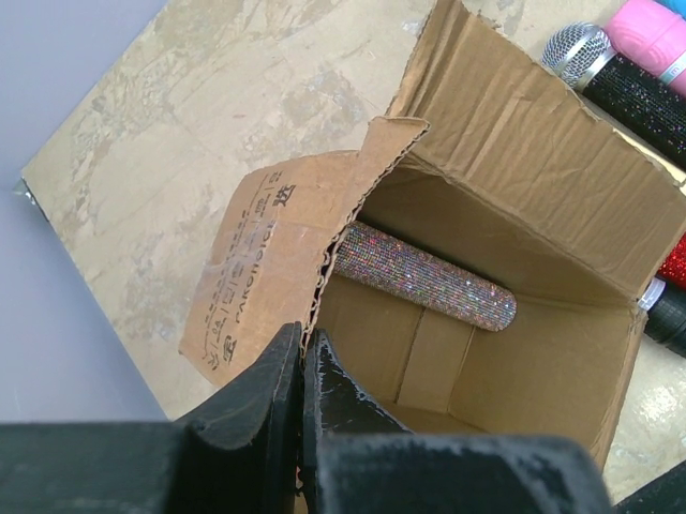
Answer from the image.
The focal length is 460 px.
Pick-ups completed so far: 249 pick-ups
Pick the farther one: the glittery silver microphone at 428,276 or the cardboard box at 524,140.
The farther one is the glittery silver microphone.
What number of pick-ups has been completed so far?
249 pick-ups
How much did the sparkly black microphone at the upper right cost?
The photo can't tell us what the microphone cost.
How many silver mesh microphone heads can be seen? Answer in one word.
One
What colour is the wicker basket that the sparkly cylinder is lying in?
It's a brown cardboard box
